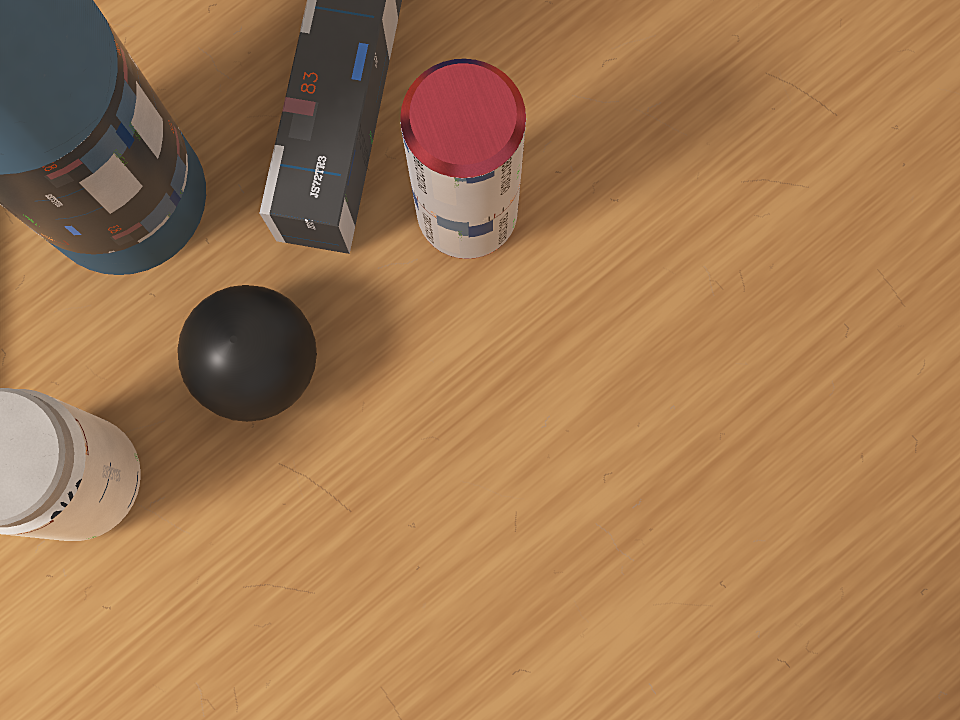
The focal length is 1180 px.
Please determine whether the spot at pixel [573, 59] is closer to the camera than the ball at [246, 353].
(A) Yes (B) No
(B) No
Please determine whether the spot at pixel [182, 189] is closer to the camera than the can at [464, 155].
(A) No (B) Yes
(A) No
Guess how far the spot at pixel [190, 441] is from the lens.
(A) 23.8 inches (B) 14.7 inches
(A) 23.8 inches
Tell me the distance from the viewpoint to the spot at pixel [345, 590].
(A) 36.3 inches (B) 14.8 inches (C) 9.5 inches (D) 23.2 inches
(D) 23.2 inches
